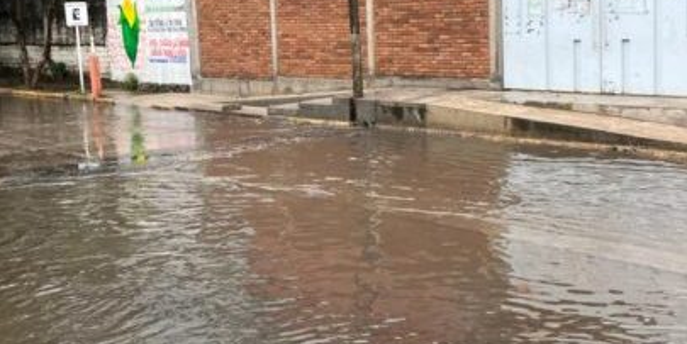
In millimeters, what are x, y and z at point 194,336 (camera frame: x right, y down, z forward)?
(-860, 948, 5921)

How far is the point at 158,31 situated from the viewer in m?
24.8

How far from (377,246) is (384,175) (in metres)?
3.33

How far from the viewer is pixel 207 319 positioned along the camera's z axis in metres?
6.22

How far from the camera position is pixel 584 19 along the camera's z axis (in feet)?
49.6

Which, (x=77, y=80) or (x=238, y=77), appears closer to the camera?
(x=238, y=77)

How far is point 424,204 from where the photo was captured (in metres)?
9.46

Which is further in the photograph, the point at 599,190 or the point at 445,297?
the point at 599,190

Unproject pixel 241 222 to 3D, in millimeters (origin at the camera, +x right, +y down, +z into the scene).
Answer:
(-893, 445, 8969)

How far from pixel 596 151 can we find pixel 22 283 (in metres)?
7.27

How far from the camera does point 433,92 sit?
1699 centimetres

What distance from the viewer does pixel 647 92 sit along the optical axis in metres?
14.5

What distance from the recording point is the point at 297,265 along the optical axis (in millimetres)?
7419

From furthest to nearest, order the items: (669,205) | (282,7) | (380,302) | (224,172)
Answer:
(282,7)
(224,172)
(669,205)
(380,302)

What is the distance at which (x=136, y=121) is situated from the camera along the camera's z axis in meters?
18.5

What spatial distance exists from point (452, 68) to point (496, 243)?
969cm

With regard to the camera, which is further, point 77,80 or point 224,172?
point 77,80

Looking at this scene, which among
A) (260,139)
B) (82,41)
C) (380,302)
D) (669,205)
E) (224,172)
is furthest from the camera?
(82,41)

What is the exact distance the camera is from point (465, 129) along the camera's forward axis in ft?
46.6

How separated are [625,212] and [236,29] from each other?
14.7 metres

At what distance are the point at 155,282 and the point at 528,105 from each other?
8.69m

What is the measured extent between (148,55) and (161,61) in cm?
65

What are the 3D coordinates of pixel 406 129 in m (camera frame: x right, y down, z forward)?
(0.93, -0.63, 15.08)
